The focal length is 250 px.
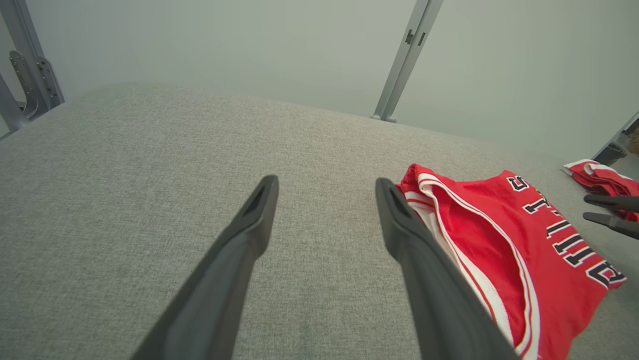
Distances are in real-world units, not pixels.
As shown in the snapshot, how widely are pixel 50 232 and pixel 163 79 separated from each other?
620 mm

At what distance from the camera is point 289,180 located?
261 mm

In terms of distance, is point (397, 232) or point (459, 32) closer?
point (397, 232)

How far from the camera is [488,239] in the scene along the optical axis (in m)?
0.227

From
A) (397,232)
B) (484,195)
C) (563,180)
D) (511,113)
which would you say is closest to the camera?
(397,232)

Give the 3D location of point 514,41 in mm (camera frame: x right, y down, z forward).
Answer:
(552, -369, 656)

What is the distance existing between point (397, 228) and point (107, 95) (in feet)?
1.423

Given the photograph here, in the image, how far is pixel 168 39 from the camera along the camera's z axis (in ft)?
2.000

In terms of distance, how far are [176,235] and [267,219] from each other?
5.71 inches

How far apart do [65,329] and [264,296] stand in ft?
0.390

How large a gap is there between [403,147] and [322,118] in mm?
135

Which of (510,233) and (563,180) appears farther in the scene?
(563,180)

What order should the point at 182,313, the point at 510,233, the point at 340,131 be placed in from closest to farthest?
1. the point at 182,313
2. the point at 510,233
3. the point at 340,131

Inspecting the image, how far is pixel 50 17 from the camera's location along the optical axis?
0.555 m

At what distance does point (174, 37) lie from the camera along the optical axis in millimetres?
608

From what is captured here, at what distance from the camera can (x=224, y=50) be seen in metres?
0.634

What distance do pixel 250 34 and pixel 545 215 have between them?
2.236ft

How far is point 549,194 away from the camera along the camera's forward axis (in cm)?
37.2

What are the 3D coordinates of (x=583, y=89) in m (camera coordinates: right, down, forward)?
(0.856, -0.269, 0.734)

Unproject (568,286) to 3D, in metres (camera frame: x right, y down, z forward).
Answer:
(0.234, 0.106, 0.213)

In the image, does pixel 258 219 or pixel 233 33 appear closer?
pixel 258 219

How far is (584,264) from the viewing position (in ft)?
0.740

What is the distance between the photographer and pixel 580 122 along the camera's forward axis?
2.640 feet
